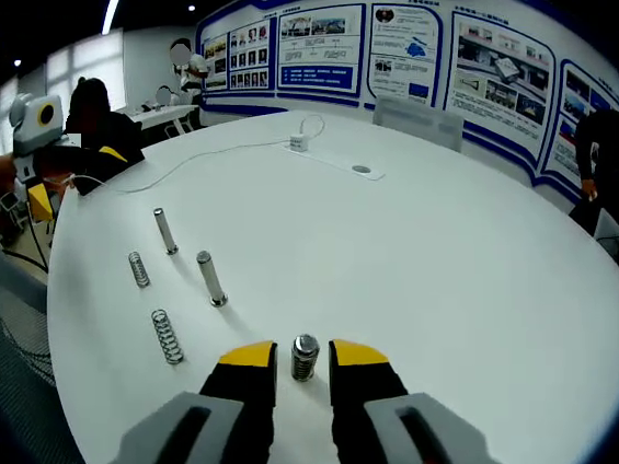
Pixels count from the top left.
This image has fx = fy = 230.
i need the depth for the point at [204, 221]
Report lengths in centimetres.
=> 29.3
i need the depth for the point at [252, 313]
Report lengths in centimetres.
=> 19.0
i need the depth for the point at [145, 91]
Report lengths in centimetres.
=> 282.3
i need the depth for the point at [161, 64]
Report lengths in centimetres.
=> 275.5
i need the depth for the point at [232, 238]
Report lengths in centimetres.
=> 27.0
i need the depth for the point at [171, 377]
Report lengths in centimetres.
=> 13.0
